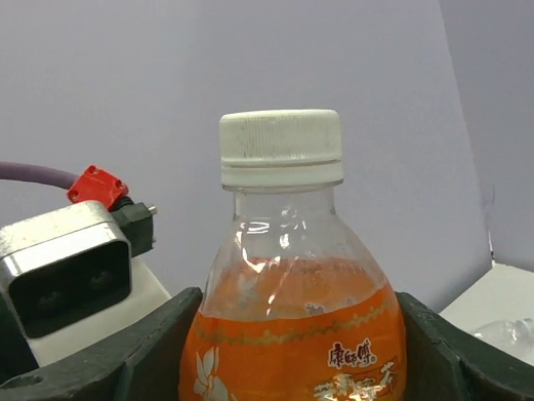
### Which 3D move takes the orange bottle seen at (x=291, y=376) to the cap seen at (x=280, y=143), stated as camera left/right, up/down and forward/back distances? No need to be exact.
Left: 0 centimetres, up: 5 centimetres and forward: 0 centimetres

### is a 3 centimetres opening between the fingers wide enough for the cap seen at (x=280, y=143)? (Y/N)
Y

